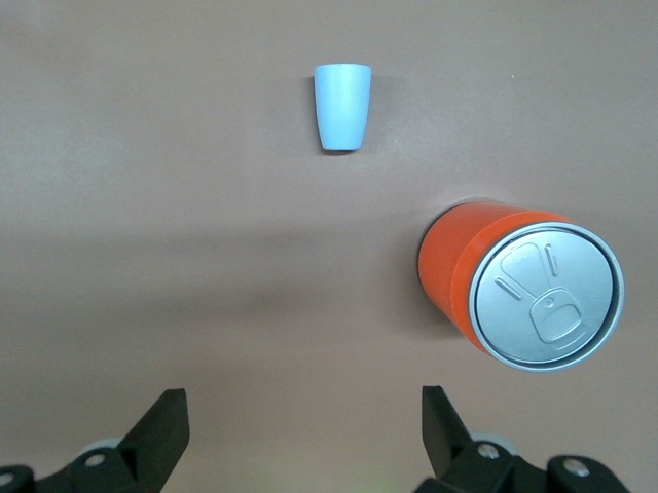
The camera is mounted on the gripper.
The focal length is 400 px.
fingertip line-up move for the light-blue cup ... Right 0.027 m; up 0.228 m
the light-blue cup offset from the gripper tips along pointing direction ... 0.366 m
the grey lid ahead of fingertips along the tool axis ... 0.252 m
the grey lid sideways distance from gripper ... Right 0.241 m
